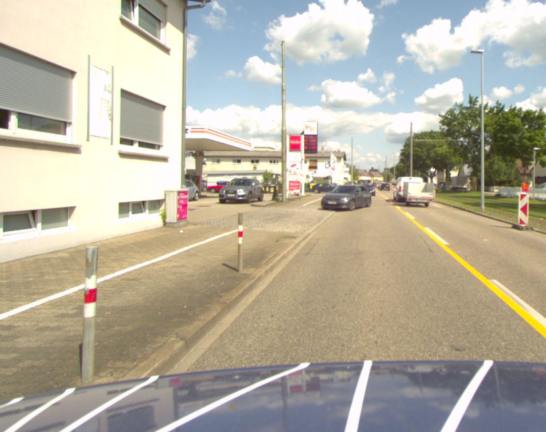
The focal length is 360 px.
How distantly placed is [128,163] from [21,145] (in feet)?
8.60

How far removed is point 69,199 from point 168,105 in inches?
173

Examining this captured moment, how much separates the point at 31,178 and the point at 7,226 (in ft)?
2.93

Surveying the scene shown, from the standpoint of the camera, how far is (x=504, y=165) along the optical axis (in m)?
55.5

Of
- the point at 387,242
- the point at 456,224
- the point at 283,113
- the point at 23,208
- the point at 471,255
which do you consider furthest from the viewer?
the point at 283,113

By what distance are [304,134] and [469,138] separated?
1058 inches

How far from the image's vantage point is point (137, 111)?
1038 centimetres

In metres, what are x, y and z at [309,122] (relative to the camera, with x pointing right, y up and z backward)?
(3.80, 9.18, -34.80)

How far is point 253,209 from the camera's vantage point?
2079cm

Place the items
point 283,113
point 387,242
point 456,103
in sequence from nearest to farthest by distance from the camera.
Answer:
1. point 387,242
2. point 283,113
3. point 456,103

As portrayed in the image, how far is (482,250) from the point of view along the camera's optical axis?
24.1 ft

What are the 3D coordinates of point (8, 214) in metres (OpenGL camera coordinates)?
(-4.14, 0.10, -7.33)

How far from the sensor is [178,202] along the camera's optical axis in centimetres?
1159

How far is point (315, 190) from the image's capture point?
4644 cm

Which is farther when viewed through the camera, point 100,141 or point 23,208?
point 100,141

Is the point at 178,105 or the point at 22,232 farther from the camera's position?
the point at 178,105

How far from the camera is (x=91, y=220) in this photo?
29.8 feet

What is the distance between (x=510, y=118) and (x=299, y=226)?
2869 centimetres

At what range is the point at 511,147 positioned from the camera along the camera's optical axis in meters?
29.6

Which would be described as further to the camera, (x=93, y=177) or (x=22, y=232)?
(x=93, y=177)

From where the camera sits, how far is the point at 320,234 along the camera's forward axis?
37.5ft

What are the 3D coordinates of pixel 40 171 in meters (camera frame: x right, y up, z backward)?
(-4.00, 0.86, -7.82)

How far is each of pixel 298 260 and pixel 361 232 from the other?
4137mm
